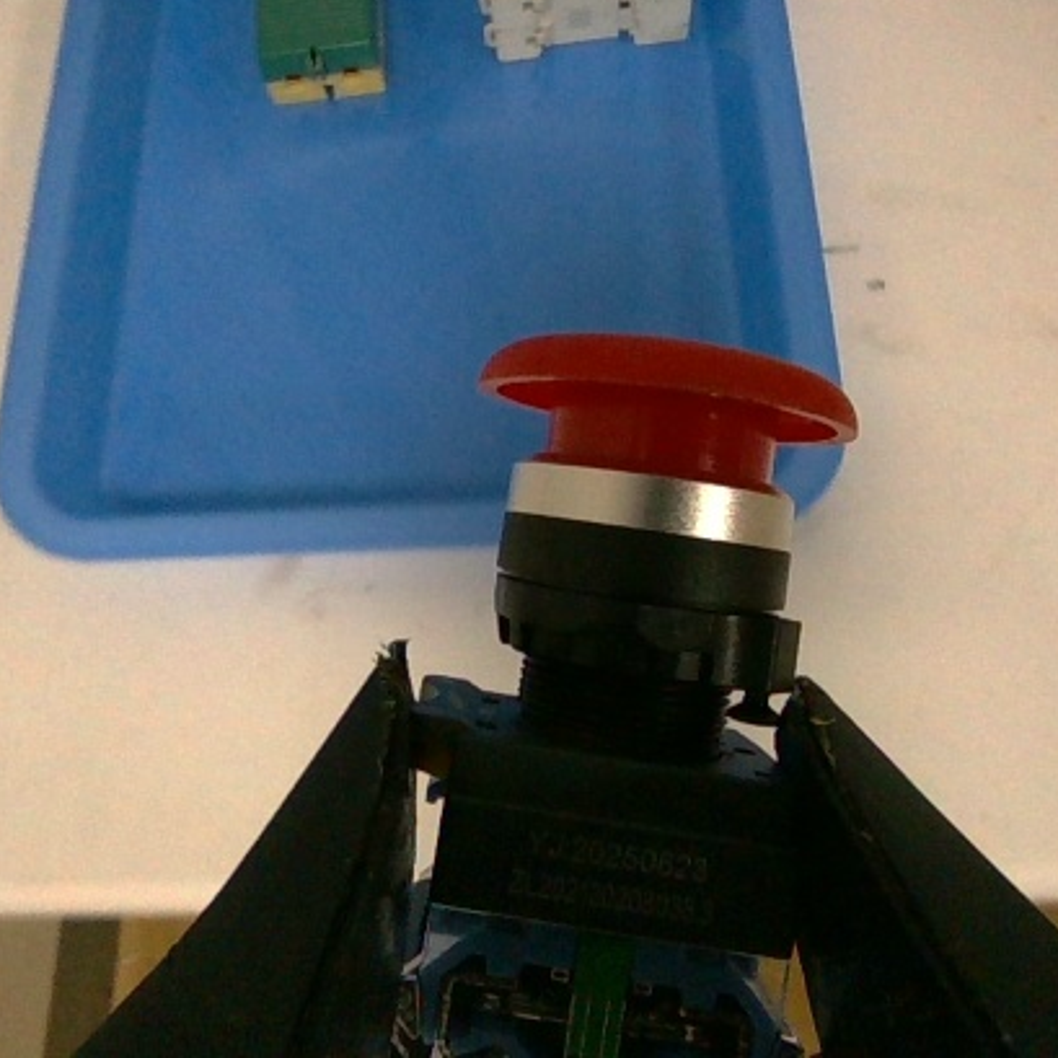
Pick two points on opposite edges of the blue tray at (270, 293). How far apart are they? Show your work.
Real span ~ 26.2 cm
Edges: (37, 187), (810, 187)
Span in pixels = 810 - 37 = 773 px
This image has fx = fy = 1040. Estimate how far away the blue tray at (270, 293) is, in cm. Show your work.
Depth = focal length * real span / span in pixels = 1040 * 26.2 / 773 = 35.2 cm
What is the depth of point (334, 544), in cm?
30.5
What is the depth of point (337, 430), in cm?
34.4
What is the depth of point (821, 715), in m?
0.090
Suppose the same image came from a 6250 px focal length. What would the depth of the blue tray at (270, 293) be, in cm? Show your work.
Depth = focal length * real span / span in pixels = 6250 * 26.2 / 773 = 211.8 cm
